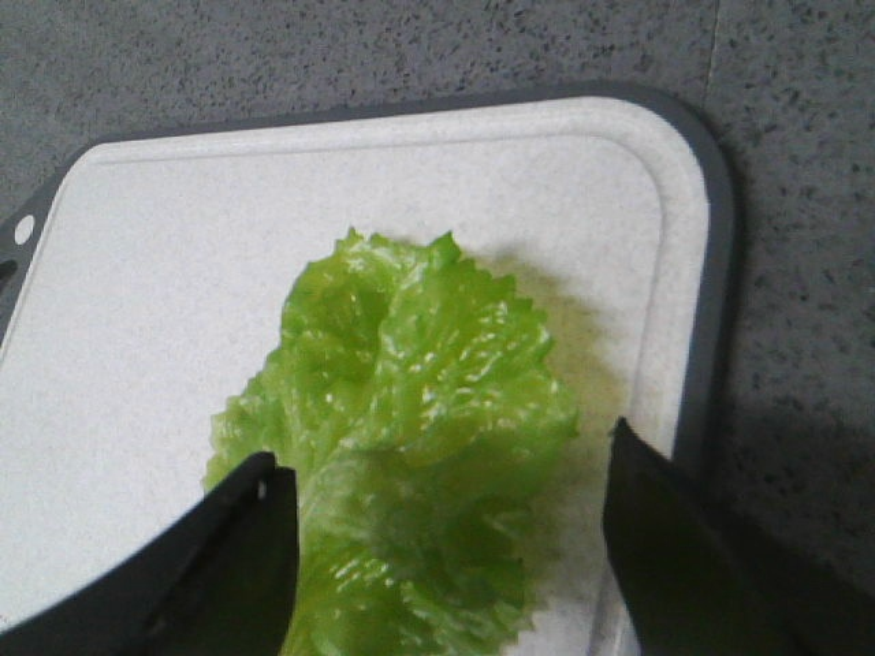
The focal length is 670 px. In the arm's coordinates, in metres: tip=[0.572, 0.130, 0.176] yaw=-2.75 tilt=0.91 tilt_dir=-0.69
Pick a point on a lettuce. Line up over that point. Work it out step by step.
Lettuce: at (405, 463)
Spot straight below the gripper: (506, 510)
Error right in the image ≈ -0.021 m
Error up in the image ≈ 0.011 m
Image right, in the arm's axes = (cos(yaw), sin(yaw)) = (cos(-2.75), sin(-2.75)) = (-0.924, -0.382)
Image up, in the arm's axes = (-sin(yaw), cos(yaw)) = (0.382, -0.924)
Move = error right × image right + error up × image up = -0.021 × (-0.924, -0.382) + 0.011 × (0.382, -0.924) = (0.024, -0.002) m
Goal = tip + move = (0.572, 0.130) + (0.024, -0.002) = (0.596, 0.128) m
Length of the move = √(0.024² + (-0.002)²) = 0.024 m
Already lined up (within 0.02 m)? 0.024 ≥ 0.02, so no
